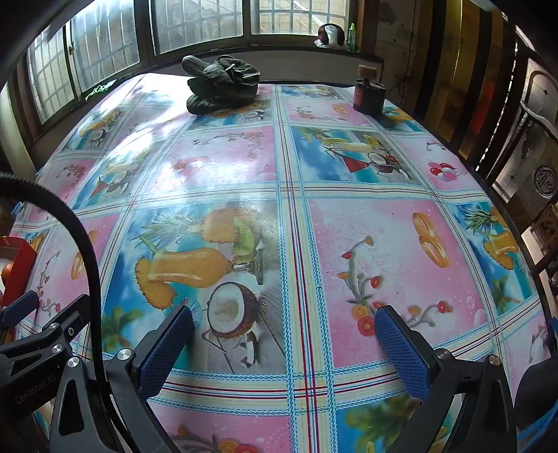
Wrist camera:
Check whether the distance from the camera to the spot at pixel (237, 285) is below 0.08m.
Nope.
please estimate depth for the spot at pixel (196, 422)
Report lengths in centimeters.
About 7.7cm.
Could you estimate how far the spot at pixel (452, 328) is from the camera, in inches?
About 4.0in.
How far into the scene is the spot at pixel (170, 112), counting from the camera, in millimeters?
About 315mm.
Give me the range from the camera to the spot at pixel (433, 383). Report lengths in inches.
About 1.9in.
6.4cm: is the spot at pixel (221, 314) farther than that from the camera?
Yep.
